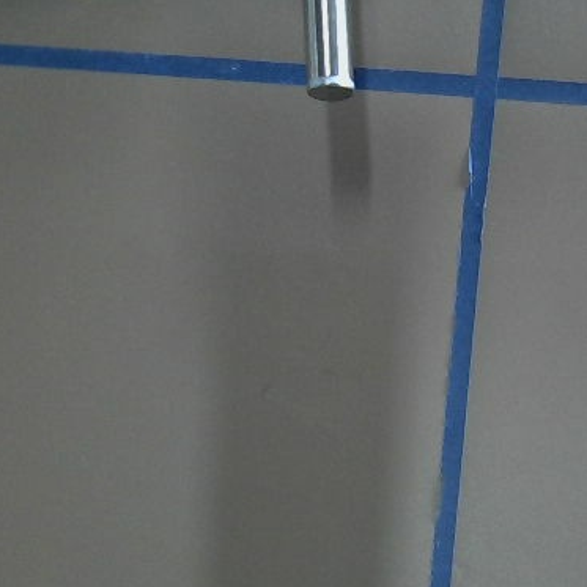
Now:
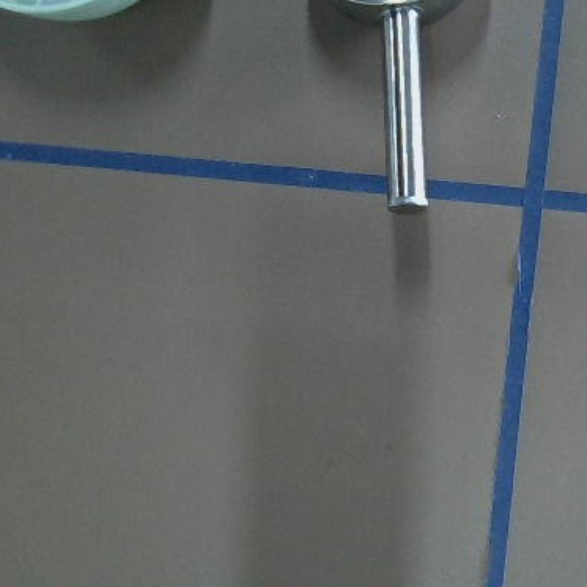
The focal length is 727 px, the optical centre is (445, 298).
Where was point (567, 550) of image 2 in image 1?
[526, 479]
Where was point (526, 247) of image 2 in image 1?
[478, 144]
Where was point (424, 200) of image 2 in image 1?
[349, 82]
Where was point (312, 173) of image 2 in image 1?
[235, 64]
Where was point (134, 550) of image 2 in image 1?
[58, 485]
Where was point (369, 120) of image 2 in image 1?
[297, 0]
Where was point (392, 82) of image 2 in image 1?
out of view
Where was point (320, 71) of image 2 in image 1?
out of view
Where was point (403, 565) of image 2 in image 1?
[348, 498]
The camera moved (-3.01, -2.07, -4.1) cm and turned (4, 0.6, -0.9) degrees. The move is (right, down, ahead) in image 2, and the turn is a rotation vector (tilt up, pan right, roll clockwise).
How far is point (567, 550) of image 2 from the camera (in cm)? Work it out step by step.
Same point in image 1: (526, 479)
Lens distortion: small
Corrected for the turn = (526, 479) rotated by (-4, -0.6, 0.9) degrees = (517, 535)
Parallax in x = 517 - 567 = -50 px
Pixels from centre = 517 - 445 = 72 px
Depth = (focal length * move right - pixels from centre * move ahead) / parallax = (727 * (-3.01) - 72 * (-4.1)) / (-50) = (-2188.27 - (-295.2)) / (-50) = -1893.07 / (-50) = 37.9 cm
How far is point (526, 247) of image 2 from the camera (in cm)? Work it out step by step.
Same point in image 1: (478, 144)
Lens distortion: small
Corrected for the turn = (478, 144) rotated by (-4, -0.6, 0.9) degrees = (472, 197)
Parallax in x = 472 - 526 = -54 px
Pixels from centre = 472 - 445 = 27 px
Depth = (focal length * move right - pixels from centre * move ahead) / parallax = (727 * (-3.01) - 27 * (-4.1)) / (-54) = (-2188.27 - (-110.7)) / (-54) = -2077.57 / (-54) = 38.5 cm
